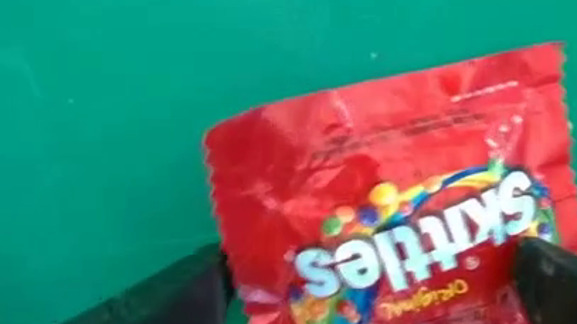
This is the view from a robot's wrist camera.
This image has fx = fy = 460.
whether the surface at (x=545, y=214) is farther from the viewer than the surface at (x=88, y=186)
(Y/N)
N
What's the 3D distance the surface at (x=60, y=289) to the surface at (x=343, y=296)? I need it in centimeters. Reply in plain English.
7.8 centimetres
How far is the surface at (x=356, y=102) from me, looking through this camera? I need it in centimeters. Reply in plain English.
Roughly 9.5 centimetres from the viewpoint.
depth from camera for the surface at (x=60, y=289)
I need it in centimeters. Reply in plain English.
Its depth is about 12.5 centimetres.
How far apart, point to point, are the surface at (x=356, y=102) and the surface at (x=88, y=186)? I need it in centimeters. Reply in plain English.
Just about 7.5 centimetres.
